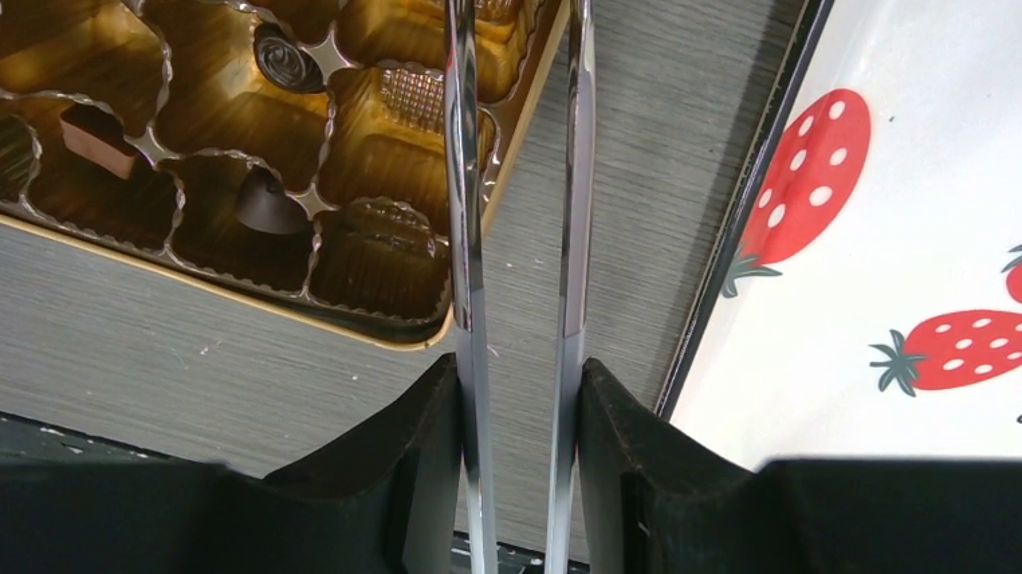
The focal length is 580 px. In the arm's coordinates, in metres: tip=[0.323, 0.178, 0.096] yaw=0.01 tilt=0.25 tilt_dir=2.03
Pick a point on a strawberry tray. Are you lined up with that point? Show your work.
Strawberry tray: pixel (962, 125)
Going straight down, the gripper lands at: (545, 204)
Offset right in the image ~ 0.129 m
Offset up in the image ~ 0.039 m
Image right, in the arm's axes = (cos(yaw), sin(yaw)) = (cos(0.01), sin(0.01)) = (1.000, 0.010)
Image up, in the arm's axes = (-sin(yaw), cos(yaw)) = (-0.010, 1.000)
Move = offset right * image right + offset up * image up = 0.129 * (1.000, 0.010) + 0.039 * (-0.010, 1.000) = (0.129, 0.040) m
Goal = tip + move = (0.323, 0.178) + (0.129, 0.040) = (0.452, 0.218) m
Length of the move = sqrt(0.129**2 + 0.040**2) = 0.135 m
Lined up (within 0.02 m)? 0.135 >= 0.02, so no
